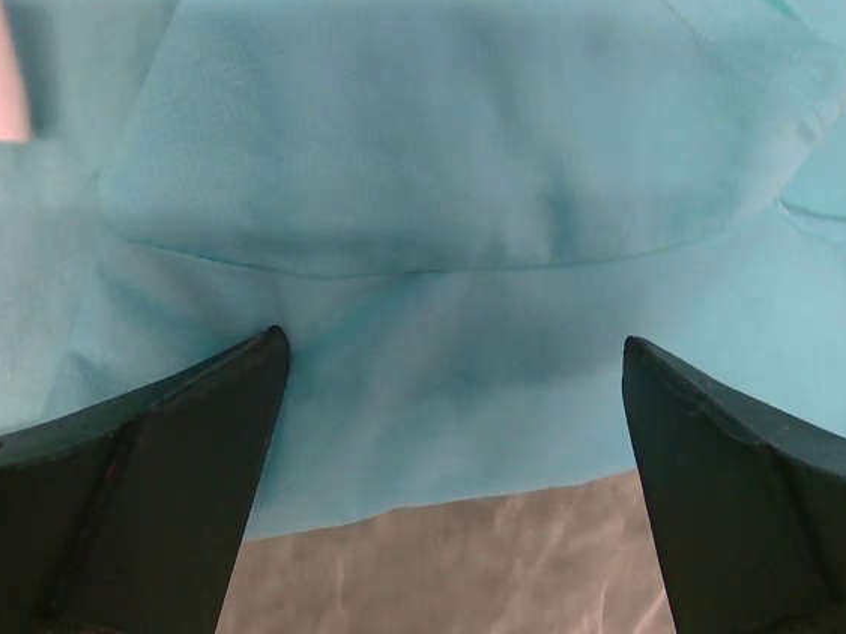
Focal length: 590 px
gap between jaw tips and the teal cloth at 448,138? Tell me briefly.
Measured at the fingertips, my distance to the teal cloth at 448,138 is 5.3 centimeters.
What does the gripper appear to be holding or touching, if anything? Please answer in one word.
Fabric
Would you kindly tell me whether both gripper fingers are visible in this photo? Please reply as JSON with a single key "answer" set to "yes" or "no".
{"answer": "yes"}
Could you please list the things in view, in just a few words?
Light blue fabric, two dark gripper fingers, brownish surface, pink item at edge
